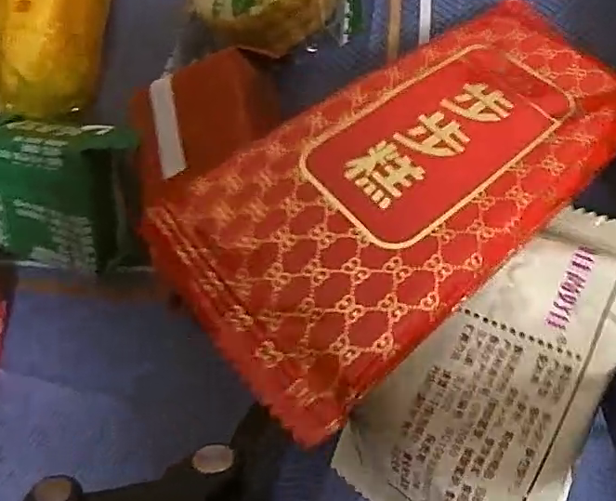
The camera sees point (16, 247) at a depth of one hundred eighty-one millimetres.
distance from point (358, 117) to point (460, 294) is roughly forty-seven millimetres
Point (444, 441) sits ninety-six millimetres from the camera.
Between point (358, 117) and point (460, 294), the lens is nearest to point (460, 294).
